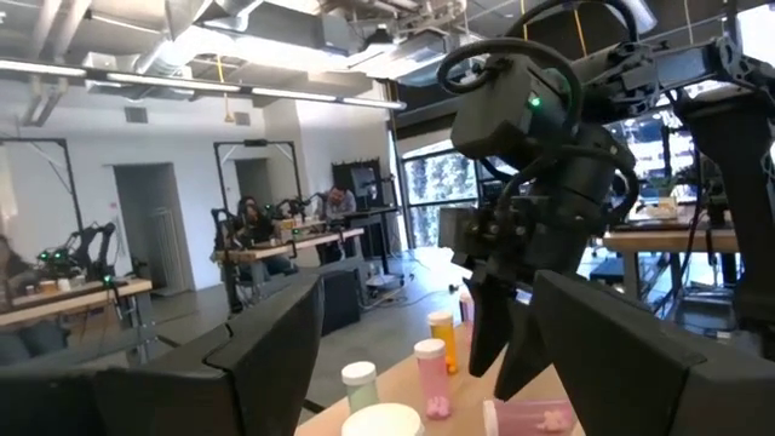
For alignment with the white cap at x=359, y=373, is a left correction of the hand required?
Yes.
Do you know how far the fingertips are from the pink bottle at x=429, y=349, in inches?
~9.5 in.
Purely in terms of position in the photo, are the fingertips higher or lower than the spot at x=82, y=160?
Lower.
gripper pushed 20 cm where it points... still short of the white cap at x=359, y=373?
No.
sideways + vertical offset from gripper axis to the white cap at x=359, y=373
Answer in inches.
1.4 in left, 6.2 in down.
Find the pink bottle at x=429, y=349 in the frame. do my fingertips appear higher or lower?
Higher.
